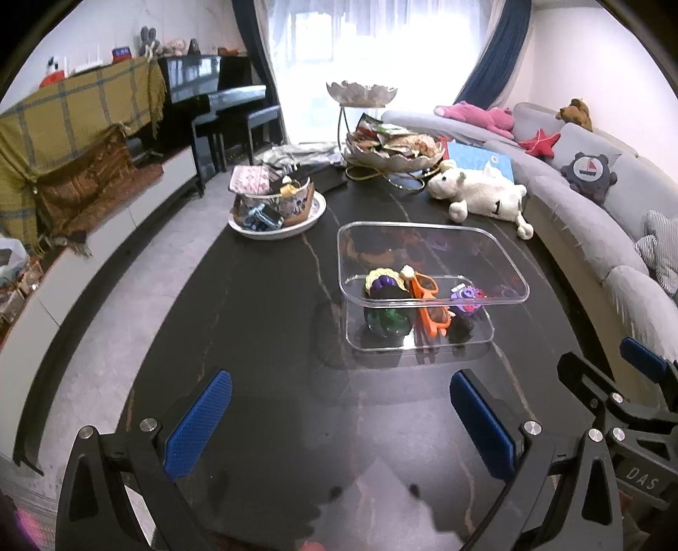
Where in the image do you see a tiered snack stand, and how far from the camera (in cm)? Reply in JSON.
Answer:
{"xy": [390, 148], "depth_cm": 57.2}

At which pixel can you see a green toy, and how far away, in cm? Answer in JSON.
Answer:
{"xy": [387, 320], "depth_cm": 29.0}

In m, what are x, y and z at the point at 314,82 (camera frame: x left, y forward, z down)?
(0.251, 1.987, -2.138)

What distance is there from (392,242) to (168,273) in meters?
1.11

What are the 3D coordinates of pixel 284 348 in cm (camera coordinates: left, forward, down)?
(7.0, 31.9, 6.7)

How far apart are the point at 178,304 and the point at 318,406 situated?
0.28 metres

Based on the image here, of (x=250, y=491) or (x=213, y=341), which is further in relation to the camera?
(x=213, y=341)

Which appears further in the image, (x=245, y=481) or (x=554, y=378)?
(x=554, y=378)

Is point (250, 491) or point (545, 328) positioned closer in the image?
point (250, 491)

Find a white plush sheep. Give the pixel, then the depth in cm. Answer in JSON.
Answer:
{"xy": [479, 193], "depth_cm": 54.0}

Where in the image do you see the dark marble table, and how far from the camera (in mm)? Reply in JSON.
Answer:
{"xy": [275, 318], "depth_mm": 352}

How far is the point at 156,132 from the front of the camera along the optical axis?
1131mm

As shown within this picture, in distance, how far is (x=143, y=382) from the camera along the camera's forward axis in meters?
0.27

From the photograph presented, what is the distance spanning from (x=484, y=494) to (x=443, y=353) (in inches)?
7.45

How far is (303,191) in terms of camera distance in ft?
1.59

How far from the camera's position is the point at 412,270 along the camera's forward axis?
37.1 centimetres

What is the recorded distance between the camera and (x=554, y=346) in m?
0.31

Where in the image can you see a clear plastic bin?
(432, 237)

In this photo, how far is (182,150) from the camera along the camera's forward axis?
4.068 feet

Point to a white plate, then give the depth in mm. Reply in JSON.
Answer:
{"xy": [277, 227], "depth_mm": 457}

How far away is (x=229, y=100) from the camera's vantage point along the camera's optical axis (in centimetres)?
137.1

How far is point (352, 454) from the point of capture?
0.23 metres

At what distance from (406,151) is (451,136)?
1499mm
